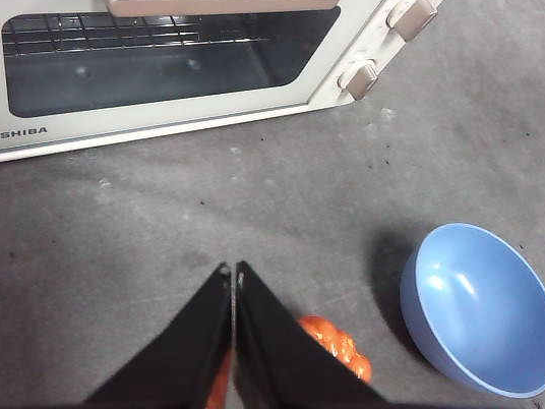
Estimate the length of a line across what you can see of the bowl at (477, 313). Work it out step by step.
Real span ≈ 13.6 cm
Edges: (475, 226), (475, 387)
Span in pixels = 387 - 226 = 161 px
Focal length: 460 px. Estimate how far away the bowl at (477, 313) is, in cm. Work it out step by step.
Depth = focal length * real span / span in pixels = 460 * 13.6 / 161 = 38.9 cm
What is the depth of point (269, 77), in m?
0.426
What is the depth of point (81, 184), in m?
0.360
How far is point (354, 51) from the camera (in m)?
0.389
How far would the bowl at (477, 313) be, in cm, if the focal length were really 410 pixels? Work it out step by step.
Depth = focal length * real span / span in pixels = 410 * 13.6 / 161 = 34.6 cm
